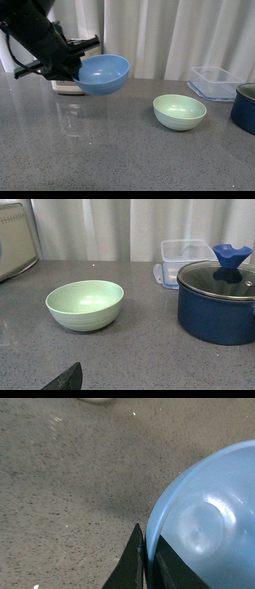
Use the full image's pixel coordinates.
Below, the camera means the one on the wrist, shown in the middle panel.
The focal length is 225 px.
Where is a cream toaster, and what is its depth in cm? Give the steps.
Pixel: (5, 236)
Opposite edges: (4, 202), (4, 279)
Size in pixels = 279 - 202 = 77 px
Actual size ≈ 19.9 cm
Distance = focal length × actual size / size in pixels = 225 × 19.9 / 77 = 58.1 cm
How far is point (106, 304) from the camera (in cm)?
44.6
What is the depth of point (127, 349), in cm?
34.7
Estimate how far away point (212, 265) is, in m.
0.41
